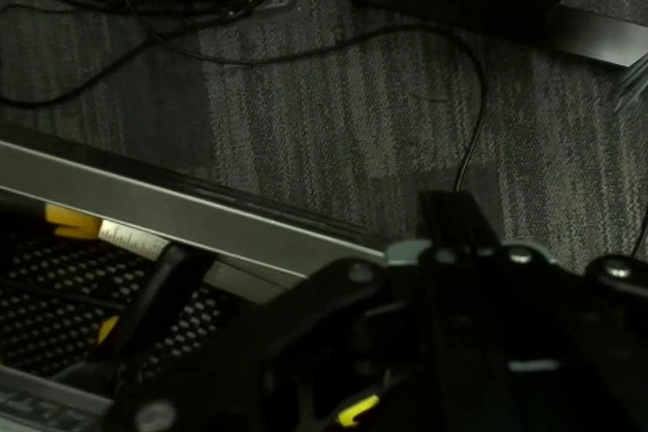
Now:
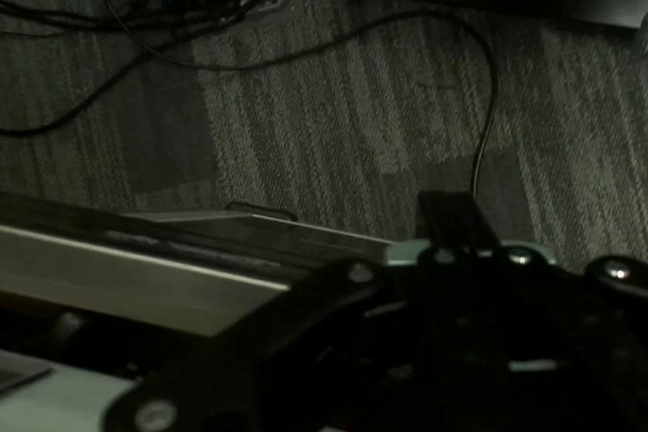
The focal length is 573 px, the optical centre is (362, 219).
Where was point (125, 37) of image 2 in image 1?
[134, 20]
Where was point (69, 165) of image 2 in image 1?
[71, 139]
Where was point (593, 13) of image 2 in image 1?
[582, 47]
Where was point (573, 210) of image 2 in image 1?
[544, 227]
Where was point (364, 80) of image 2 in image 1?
[362, 86]
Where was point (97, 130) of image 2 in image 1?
[101, 109]
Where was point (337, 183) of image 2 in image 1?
[328, 181]
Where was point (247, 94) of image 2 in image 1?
[248, 88]
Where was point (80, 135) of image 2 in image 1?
[84, 112]
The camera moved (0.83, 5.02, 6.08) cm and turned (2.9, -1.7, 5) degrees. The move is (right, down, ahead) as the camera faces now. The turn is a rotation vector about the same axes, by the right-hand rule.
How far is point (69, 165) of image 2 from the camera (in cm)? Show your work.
In image 1: (71, 139)
Lens distortion: small
Corrected for the turn = (71, 139) rotated by (-2.9, 1.7, -5) degrees = (89, 194)
Parallax in y = 194 − 165 = 29 px
Pixels from centre = 194 − 219 = -25 px
Depth = (focal length × move down − pixels from centre × move ahead) ÷ parallax = (573 × 5.02 − (-25) × 6.08) ÷ 29 = (2876.46 − (-152)) ÷ 29 = 3028.46 ÷ 29 = 104.4 cm
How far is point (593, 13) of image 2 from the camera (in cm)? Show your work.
In image 1: (582, 47)
Lens distortion: small
Corrected for the turn = (582, 47) rotated by (-2.9, 1.7, -5) degrees = (584, 57)
Parallax in y = 57 − 13 = 44 px
Pixels from centre = 57 − 219 = -162 px
Depth = (focal length × move down − pixels from centre × move ahead) ÷ parallax = (573 × 5.02 − (-162) × 6.08) ÷ 44 = (2876.46 − (-984.96)) ÷ 44 = 3861.42 ÷ 44 = 87.8 cm
